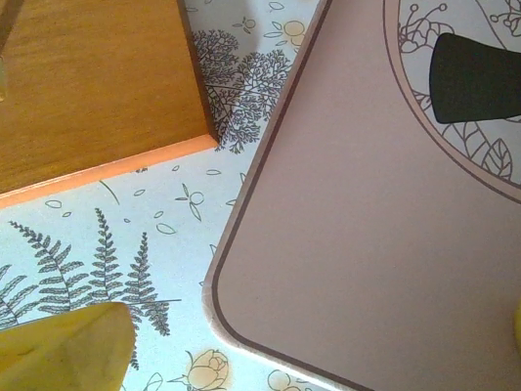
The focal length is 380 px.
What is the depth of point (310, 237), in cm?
9.8
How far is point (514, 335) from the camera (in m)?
0.09
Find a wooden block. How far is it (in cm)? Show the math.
Location: (106, 102)
Opposite edges: (7, 91), (192, 41)
Apparent size = sqrt((192 - 7)**2 + (91 - 41)**2) = 192 px
Physical size ~ 9.4 cm
Depth = focal length * physical size / apparent size = 380 * 9.4 / 192 = 18.6 cm
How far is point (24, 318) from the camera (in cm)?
17.9
